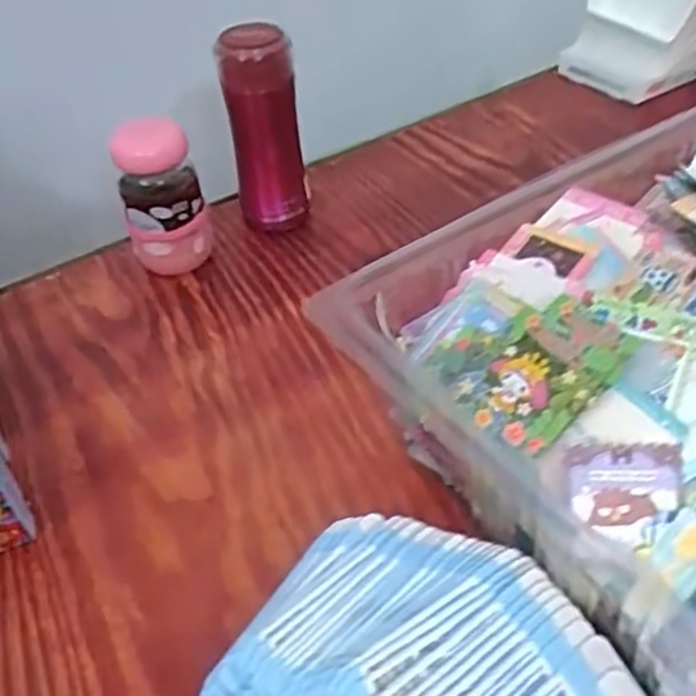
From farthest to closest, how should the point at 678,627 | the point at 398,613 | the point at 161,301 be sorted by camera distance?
the point at 161,301 > the point at 398,613 > the point at 678,627

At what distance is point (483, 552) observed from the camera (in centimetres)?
41.4

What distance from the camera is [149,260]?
681 mm

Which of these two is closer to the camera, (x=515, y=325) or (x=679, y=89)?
(x=515, y=325)

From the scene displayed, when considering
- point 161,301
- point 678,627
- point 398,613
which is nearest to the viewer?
point 678,627

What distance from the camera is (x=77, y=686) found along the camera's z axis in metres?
0.419

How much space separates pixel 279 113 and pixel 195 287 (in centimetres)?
17.6

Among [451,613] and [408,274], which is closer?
[451,613]

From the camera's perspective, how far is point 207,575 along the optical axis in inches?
18.24

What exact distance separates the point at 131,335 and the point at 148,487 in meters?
0.182

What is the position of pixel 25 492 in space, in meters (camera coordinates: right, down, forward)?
(-0.231, 0.103, 0.521)

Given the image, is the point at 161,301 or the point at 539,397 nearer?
the point at 539,397

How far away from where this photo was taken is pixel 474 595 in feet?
1.286

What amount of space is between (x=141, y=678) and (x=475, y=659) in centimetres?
19.2

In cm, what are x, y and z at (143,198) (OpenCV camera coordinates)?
(-17.8, -13.0, 63.1)

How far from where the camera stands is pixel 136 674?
42.0cm

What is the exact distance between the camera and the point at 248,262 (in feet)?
2.349

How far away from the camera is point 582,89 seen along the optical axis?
0.942 m

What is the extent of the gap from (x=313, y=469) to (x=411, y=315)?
5.13 inches

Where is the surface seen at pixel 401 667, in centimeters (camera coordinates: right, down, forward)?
(2.7, 16.1, 36.6)

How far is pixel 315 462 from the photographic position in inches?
20.68

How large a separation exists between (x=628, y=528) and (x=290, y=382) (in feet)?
0.957

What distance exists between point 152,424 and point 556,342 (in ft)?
1.056
